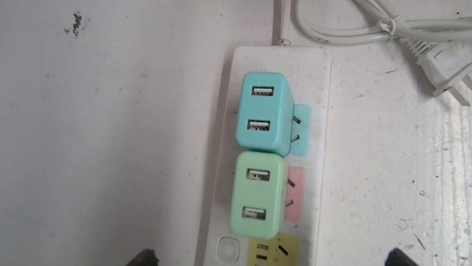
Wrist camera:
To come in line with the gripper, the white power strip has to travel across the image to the left.
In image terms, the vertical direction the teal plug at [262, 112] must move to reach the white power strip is down.
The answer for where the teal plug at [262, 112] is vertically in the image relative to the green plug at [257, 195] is up.
